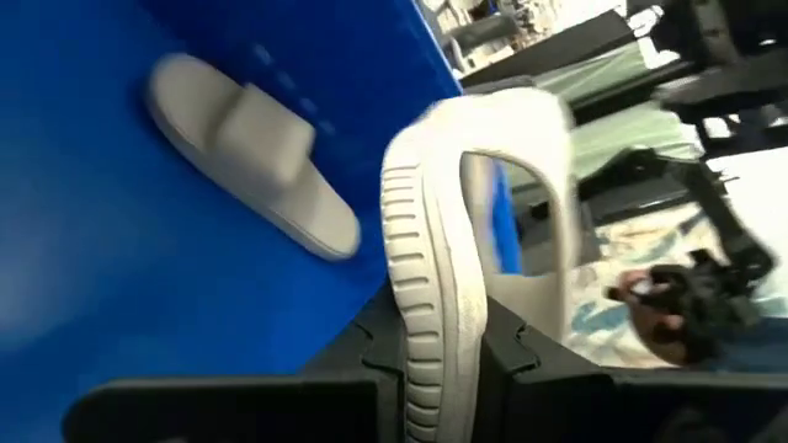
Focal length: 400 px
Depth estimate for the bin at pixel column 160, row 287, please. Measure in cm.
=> Approximately 27.7 cm.
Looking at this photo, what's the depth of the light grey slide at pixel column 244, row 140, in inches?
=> Approximately 13.4 in.
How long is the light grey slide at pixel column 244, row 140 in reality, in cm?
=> Approximately 25.4 cm.
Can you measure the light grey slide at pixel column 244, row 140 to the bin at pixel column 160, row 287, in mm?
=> Approximately 137 mm.
